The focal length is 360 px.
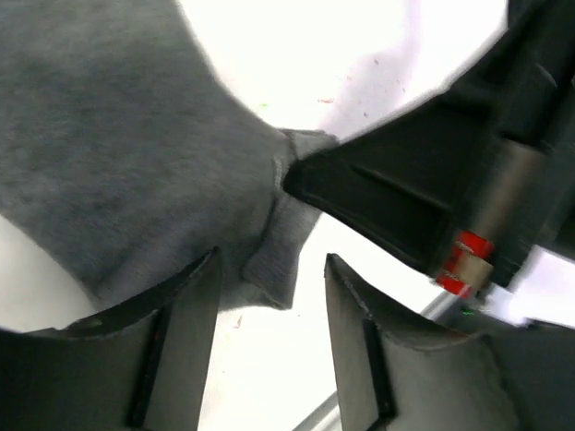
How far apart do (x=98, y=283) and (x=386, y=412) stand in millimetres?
109

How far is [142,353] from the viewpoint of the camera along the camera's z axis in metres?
0.072

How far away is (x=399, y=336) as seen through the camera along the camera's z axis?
0.067 metres

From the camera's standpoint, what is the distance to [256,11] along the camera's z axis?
153 mm

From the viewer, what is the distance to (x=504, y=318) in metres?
0.409

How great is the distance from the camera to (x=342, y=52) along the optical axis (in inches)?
7.69

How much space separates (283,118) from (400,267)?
183 mm

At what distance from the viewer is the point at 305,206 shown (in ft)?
0.609

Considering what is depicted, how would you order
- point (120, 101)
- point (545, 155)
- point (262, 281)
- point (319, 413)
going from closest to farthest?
point (545, 155)
point (120, 101)
point (262, 281)
point (319, 413)

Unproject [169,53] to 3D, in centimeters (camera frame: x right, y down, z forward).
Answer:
(-4.3, -6.0, 13.2)

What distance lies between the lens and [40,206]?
11.4 centimetres

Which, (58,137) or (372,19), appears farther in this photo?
(372,19)

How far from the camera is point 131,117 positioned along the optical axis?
12.8 cm

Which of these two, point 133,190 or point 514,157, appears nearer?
point 514,157

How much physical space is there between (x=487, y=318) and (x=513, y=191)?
36.0cm

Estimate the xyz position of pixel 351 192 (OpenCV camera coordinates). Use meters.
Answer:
(0.026, -0.010, 0.150)

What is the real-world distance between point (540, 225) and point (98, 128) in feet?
0.456

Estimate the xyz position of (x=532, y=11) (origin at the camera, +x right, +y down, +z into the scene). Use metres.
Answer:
(0.074, -0.062, 0.108)

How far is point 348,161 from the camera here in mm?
151

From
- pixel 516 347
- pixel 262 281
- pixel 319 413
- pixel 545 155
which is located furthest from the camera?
pixel 319 413

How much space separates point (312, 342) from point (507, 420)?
0.215 m

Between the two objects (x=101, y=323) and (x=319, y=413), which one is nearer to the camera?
(x=101, y=323)

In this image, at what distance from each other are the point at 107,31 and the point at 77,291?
8.9 cm
